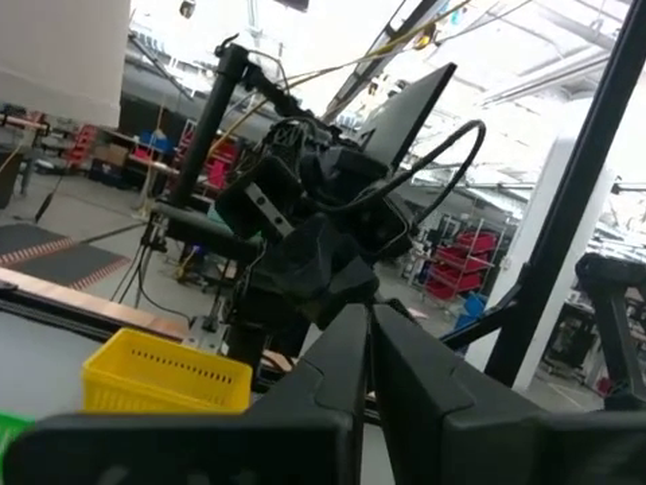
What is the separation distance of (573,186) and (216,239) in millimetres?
690

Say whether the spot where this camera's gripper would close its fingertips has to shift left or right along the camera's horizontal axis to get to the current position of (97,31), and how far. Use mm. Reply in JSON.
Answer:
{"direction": "left", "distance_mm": 145}

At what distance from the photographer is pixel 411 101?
3.185 ft

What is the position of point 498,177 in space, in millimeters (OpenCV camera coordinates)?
(1999, -742, 4925)

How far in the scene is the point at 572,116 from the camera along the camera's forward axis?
373.7 centimetres

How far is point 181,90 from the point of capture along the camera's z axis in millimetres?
4945

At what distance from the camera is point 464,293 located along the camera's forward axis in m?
4.951

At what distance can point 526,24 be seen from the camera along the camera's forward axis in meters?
3.305

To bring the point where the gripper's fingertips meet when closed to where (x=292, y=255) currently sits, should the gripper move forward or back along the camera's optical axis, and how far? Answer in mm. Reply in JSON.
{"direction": "forward", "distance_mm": 208}

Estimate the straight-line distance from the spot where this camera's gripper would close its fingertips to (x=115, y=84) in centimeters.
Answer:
27.7

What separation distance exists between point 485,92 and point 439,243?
5.658ft

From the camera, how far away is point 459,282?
4.882 meters

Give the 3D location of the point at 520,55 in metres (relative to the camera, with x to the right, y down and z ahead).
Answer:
(1.705, -1.611, 3.731)

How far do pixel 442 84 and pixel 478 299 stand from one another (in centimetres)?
427.4

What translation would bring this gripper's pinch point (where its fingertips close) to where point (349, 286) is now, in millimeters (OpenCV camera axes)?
(7, 11, 201)

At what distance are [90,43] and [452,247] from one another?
5.009 meters

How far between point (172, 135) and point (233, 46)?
177.32 inches

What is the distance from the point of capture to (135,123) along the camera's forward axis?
512.0cm

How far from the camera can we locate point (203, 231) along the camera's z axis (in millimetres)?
966

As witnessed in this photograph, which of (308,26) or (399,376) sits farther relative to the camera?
(308,26)

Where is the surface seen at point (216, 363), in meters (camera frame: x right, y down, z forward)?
(-0.122, 0.138, 0.498)

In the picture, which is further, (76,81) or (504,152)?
(504,152)

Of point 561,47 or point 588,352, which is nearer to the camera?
point 561,47

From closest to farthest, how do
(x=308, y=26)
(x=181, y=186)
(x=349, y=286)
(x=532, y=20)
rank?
(x=349, y=286)
(x=181, y=186)
(x=532, y=20)
(x=308, y=26)

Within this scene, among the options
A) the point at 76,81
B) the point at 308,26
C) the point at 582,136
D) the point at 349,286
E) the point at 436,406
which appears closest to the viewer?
the point at 436,406

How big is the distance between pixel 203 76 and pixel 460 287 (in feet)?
12.403

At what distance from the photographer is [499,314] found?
0.615 metres
